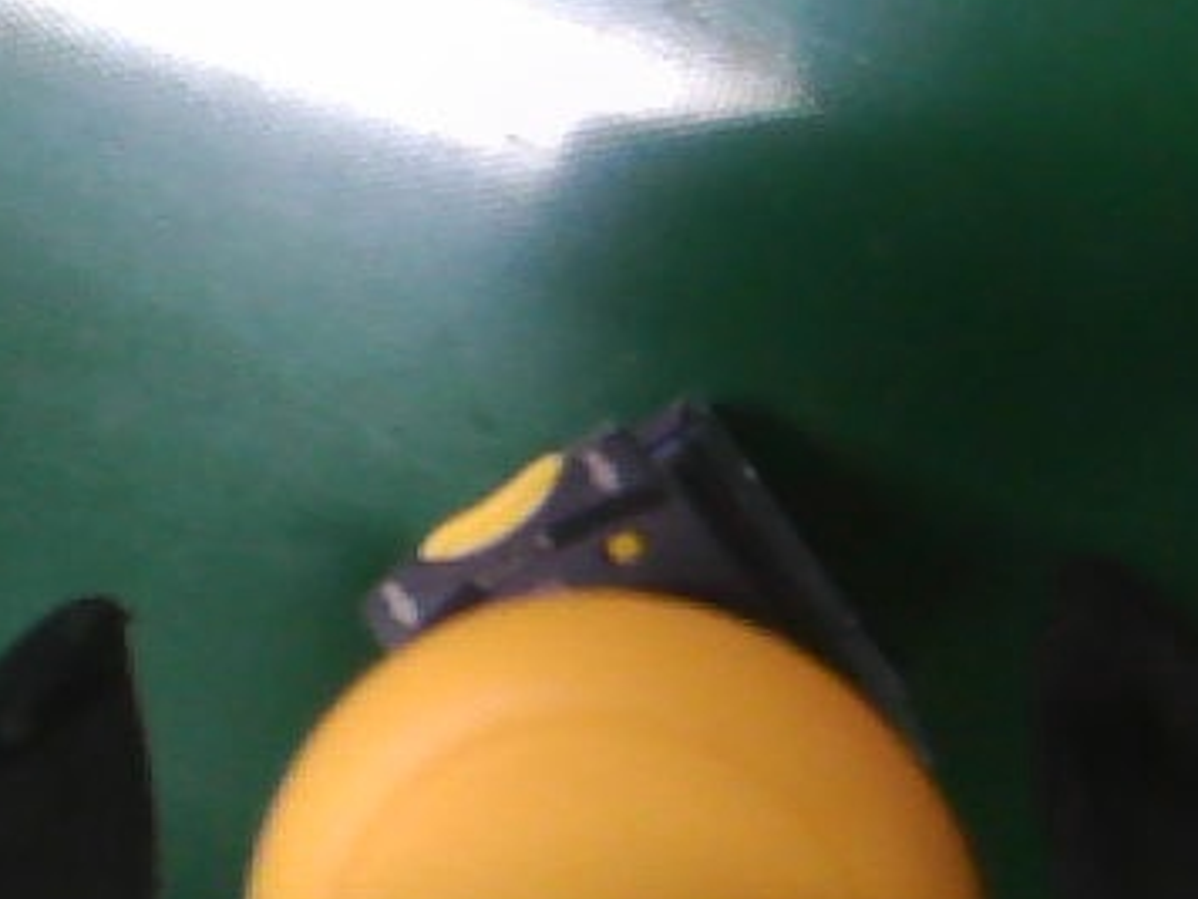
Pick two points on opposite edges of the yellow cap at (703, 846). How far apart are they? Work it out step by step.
Actual size ≈ 4.3 cm
Opposite edges: (257, 846), (967, 846)
Apparent size = 967 - 257 = 710 px
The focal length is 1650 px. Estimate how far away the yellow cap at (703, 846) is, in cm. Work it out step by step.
Depth = focal length * actual size / apparent size = 1650 * 4.3 / 710 = 10.0 cm
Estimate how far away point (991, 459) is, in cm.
15.4
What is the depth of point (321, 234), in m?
0.160
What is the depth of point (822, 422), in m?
0.156
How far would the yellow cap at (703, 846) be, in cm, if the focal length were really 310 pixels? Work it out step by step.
Depth = focal length * actual size / apparent size = 310 * 4.3 / 710 = 1.9 cm
